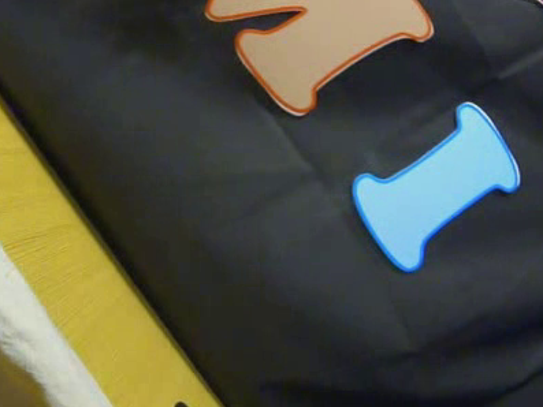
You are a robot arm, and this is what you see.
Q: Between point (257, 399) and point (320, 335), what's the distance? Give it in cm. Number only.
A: 17.2
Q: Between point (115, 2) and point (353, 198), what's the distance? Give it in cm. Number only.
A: 49.8
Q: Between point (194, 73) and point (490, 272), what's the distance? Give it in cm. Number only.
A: 58.3
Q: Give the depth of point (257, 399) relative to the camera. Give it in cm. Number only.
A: 67.0
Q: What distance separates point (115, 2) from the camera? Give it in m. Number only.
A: 0.611
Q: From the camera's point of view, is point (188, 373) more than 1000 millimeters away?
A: No
